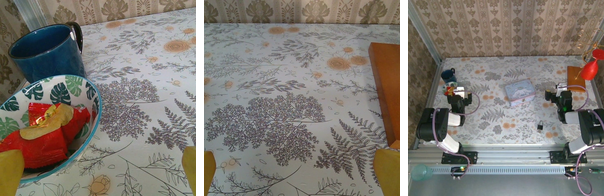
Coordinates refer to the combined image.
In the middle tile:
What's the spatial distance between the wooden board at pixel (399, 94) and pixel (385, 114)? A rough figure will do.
4 cm.

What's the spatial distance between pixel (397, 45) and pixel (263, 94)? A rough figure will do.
27 cm.

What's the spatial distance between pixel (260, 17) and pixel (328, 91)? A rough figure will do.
29 cm.

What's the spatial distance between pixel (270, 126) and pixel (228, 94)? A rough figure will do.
9 cm.

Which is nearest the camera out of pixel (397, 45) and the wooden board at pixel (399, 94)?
The wooden board at pixel (399, 94).

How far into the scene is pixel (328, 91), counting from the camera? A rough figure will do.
25 cm.

